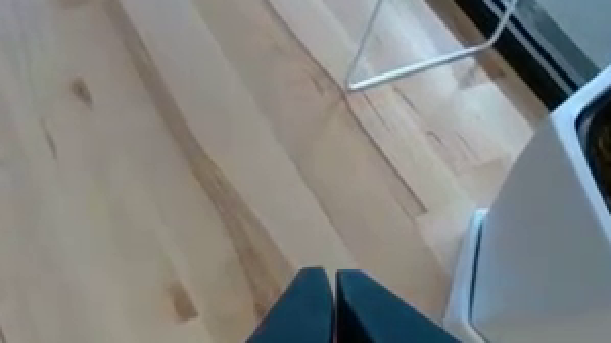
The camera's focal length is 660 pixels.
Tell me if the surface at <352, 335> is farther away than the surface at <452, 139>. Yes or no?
No.
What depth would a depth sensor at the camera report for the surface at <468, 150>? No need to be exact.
Approx. 42 centimeters.
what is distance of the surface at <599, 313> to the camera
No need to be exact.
Approx. 23 centimeters.
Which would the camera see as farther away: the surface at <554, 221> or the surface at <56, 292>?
The surface at <56, 292>.
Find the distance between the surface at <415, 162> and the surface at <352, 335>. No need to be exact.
Approx. 32 centimeters.
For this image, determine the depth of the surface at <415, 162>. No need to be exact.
Approx. 40 centimeters.
